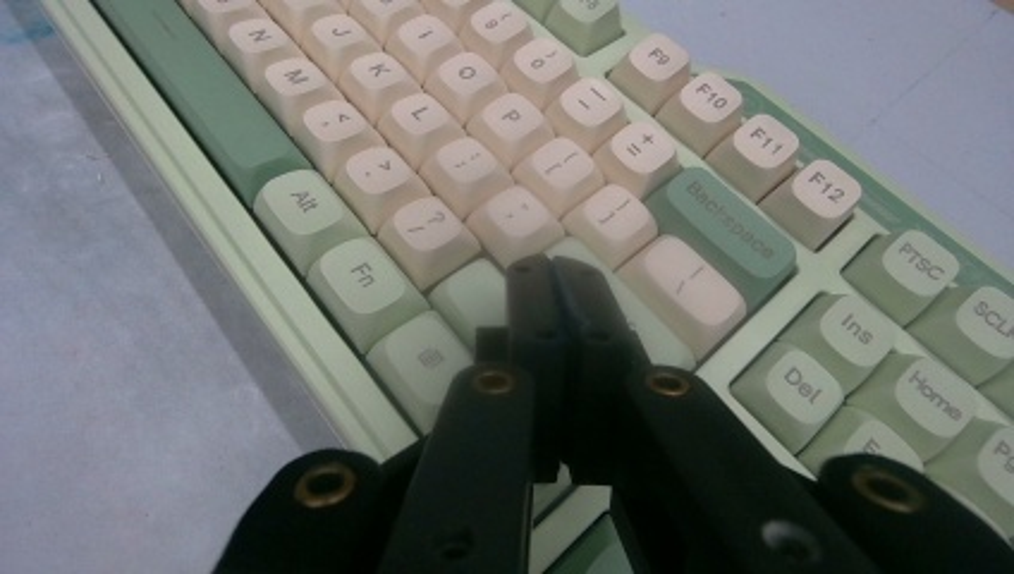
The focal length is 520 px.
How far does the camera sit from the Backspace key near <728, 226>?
Close to 12.3 cm.
